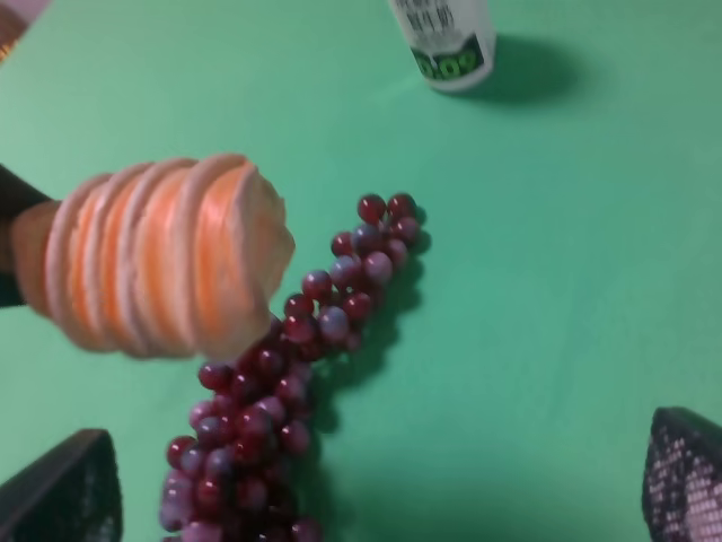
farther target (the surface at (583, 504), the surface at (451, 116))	the surface at (451, 116)
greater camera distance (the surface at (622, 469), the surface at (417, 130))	the surface at (417, 130)
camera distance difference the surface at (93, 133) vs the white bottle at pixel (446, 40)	0.208 metres
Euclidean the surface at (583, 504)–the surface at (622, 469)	0.024 metres
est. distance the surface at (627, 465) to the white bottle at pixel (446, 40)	0.292 metres
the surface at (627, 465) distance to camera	0.321 metres
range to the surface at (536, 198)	0.423 metres
